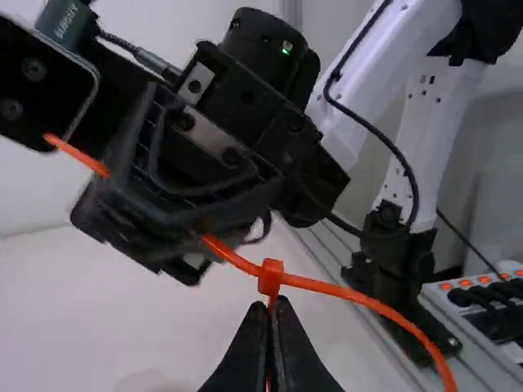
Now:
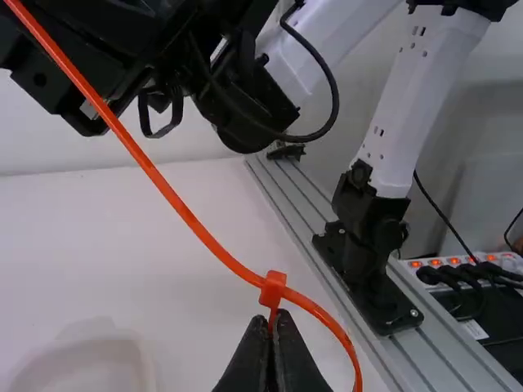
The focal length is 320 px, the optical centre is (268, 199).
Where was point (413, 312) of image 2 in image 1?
[451, 341]
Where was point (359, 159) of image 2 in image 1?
[383, 200]
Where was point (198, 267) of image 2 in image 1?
[235, 311]
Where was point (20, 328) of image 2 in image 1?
out of view
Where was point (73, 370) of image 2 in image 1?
out of view
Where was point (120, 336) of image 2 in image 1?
[172, 387]
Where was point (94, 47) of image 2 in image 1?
moved
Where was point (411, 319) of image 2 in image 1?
[450, 348]
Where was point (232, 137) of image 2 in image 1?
moved
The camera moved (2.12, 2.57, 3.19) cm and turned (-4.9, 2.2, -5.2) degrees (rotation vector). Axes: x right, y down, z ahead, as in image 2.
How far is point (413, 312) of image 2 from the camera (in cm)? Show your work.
Same point in image 1: (451, 341)
Lens distortion: small
Corrected for the turn = (451, 341) rotated by (4.9, -2.2, 5.2) degrees = (418, 321)
Shift in y = 321 - 312 = 9 px, too small to triangulate
Depth: about 40.7 cm
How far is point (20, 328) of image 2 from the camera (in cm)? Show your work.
Same point in image 1: out of view, so can't triangulate
Depth: about 39.9 cm
